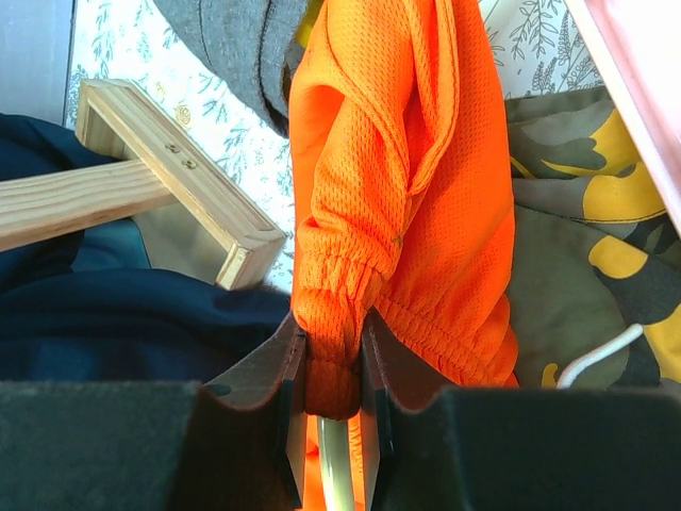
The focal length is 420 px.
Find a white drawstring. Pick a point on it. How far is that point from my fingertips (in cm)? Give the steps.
Where the fingertips would meet: at (336, 314), depth ~ 14.9 cm
White drawstring: at (634, 330), depth ~ 20.2 cm
Ahead = object depth - fingertip depth = 20.2 - 14.9 = 5.3 cm
Right of the fingertips ~ 14.5 cm
Down from the fingertips ~ 1.5 cm
Total distance = sqrt(ahead**2 + right**2 + down**2) = sqrt(5.3**2 + 14.5**2 + 1.5**2) = 15.5 cm
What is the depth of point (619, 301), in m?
0.21
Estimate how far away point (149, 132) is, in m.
0.38
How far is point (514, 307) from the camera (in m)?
0.25
